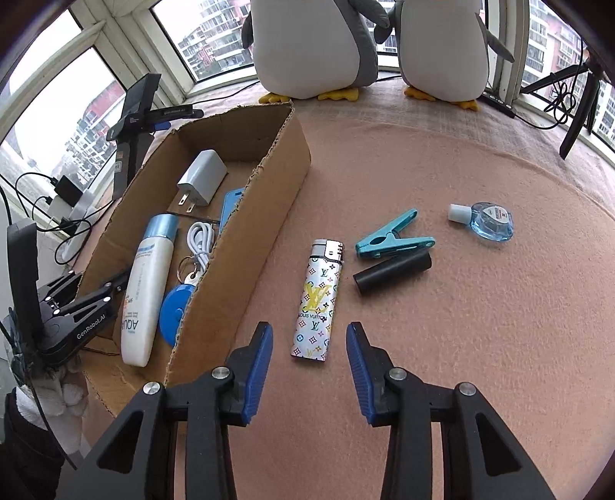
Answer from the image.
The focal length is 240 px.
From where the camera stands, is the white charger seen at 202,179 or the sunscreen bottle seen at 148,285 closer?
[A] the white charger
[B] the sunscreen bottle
[B] the sunscreen bottle
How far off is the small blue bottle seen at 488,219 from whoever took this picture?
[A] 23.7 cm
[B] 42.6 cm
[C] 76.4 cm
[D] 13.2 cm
[D] 13.2 cm
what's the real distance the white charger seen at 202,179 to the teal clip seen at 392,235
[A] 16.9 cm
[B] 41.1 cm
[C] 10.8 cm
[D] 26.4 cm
[A] 16.9 cm
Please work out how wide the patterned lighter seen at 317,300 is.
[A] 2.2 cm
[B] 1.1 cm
[A] 2.2 cm
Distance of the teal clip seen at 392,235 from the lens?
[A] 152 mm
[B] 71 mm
[A] 152 mm
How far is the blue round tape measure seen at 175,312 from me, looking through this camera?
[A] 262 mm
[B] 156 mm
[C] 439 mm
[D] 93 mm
[B] 156 mm
